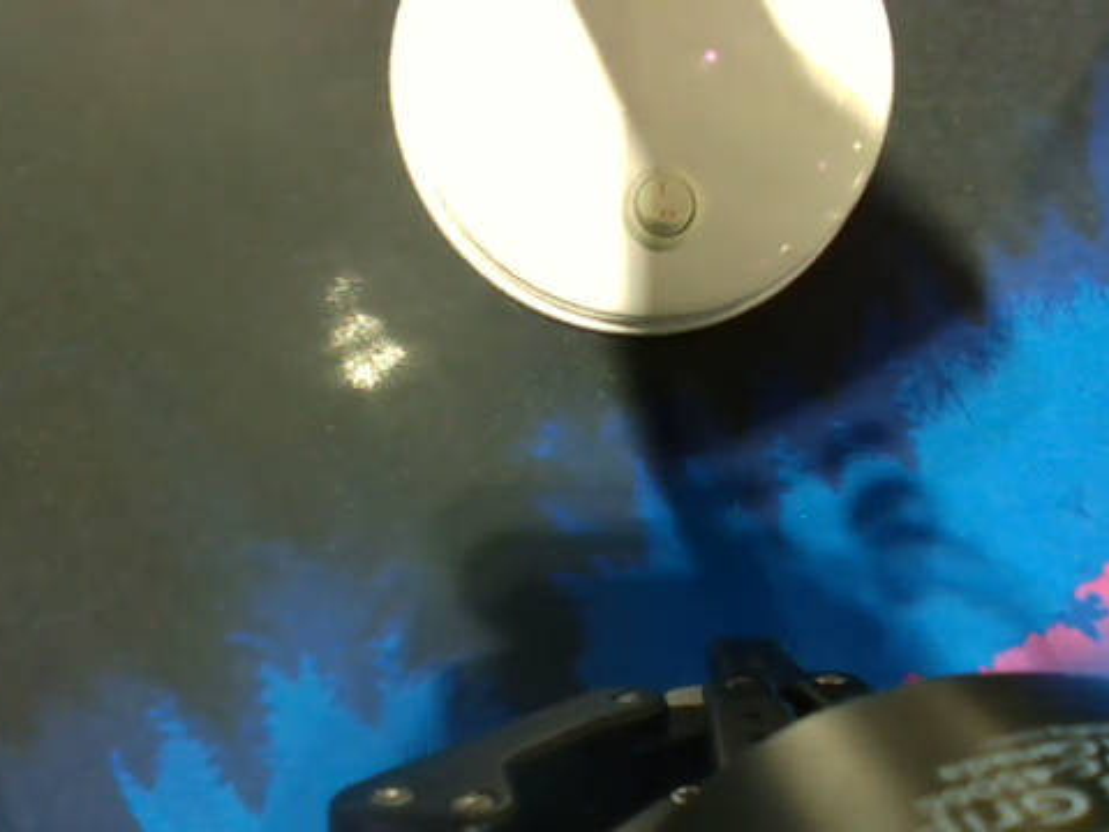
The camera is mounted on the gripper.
> How wide do my fingers need to spread to hold the small round button?
Around 0.6 inches, I'd say.
> depth from camera for the small round button
Approximately 11.1 inches.
